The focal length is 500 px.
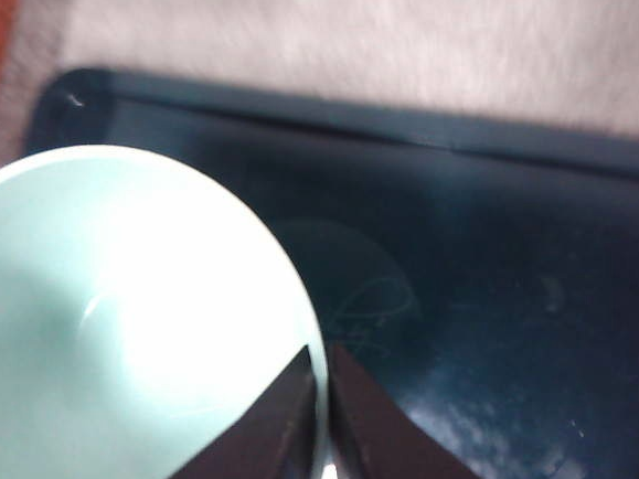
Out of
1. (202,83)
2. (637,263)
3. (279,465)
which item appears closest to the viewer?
(279,465)

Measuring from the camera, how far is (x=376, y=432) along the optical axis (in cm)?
8.1

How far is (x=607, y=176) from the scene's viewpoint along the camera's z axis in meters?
0.150

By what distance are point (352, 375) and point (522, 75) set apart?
0.384 ft

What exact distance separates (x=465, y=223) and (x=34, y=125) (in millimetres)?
191

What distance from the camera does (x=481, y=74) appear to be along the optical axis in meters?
0.167

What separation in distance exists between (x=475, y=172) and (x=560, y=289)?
4.5 cm

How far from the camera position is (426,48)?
17.3 cm

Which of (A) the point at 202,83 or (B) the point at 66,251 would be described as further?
(A) the point at 202,83

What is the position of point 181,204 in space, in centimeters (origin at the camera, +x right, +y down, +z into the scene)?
(-3.9, -1.0, 14.2)

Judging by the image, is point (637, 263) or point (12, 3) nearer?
point (637, 263)

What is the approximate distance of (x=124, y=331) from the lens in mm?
174

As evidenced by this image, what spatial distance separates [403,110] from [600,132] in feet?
0.199

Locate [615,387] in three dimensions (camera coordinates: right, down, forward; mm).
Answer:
(86, 43, 145)

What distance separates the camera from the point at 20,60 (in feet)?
0.775

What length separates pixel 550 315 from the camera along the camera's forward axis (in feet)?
0.500

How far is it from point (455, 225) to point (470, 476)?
0.104 m

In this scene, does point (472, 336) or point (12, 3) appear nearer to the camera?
point (472, 336)

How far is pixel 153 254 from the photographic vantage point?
165mm

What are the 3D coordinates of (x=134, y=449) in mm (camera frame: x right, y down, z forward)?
(-61, 69, 165)

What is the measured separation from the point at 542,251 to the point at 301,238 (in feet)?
0.263

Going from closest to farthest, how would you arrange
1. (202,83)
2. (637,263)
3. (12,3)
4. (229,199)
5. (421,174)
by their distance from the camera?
1. (229,199)
2. (637,263)
3. (421,174)
4. (202,83)
5. (12,3)

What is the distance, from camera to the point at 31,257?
6.05 inches
